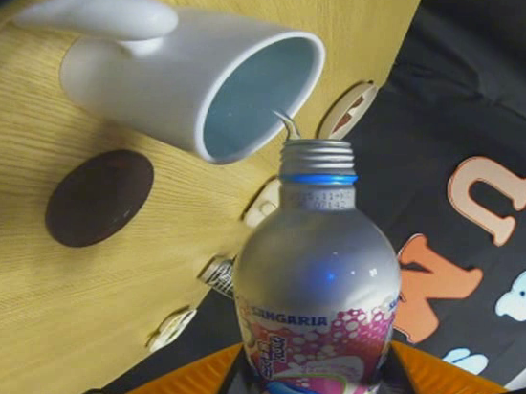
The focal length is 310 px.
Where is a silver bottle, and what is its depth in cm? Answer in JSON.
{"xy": [317, 291], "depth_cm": 9.8}
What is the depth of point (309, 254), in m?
0.101
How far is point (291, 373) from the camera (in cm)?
11.2
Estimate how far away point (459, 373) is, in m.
0.102
